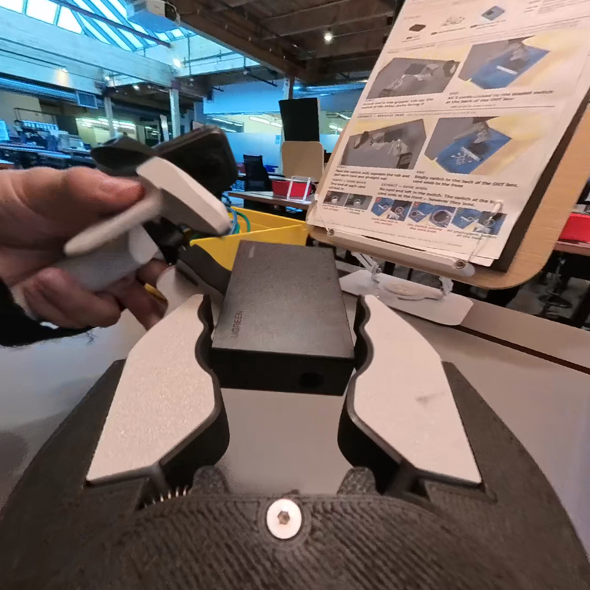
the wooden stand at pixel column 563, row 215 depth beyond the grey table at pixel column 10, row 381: 11 centimetres.
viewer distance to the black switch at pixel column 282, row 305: 12 centimetres.
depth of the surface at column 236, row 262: 14 centimetres.
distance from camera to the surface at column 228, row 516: 5 centimetres.
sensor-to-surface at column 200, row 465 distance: 7 centimetres.
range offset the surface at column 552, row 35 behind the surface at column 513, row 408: 12 centimetres.
